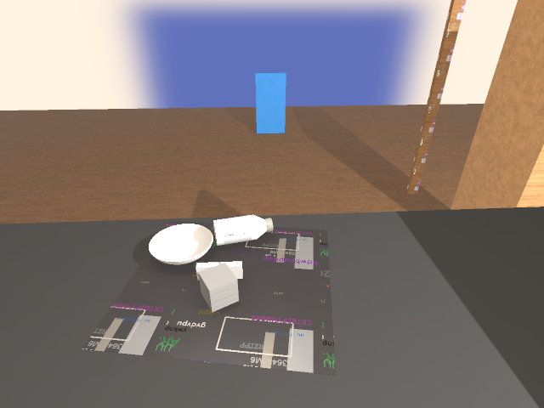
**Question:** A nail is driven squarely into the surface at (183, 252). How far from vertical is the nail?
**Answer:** About 0°.

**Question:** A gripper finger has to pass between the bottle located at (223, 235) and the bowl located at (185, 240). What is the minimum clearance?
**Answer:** About 0.6 cm.

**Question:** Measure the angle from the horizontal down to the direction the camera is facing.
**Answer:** About 30°.

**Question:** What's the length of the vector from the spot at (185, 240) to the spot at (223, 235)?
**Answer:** About 9.7 cm.

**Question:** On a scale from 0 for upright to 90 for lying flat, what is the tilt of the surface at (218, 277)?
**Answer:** About 90°.

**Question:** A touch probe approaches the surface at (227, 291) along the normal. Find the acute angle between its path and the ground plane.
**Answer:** About 0°.

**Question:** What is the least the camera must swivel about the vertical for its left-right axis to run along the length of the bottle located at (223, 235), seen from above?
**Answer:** About 15°.

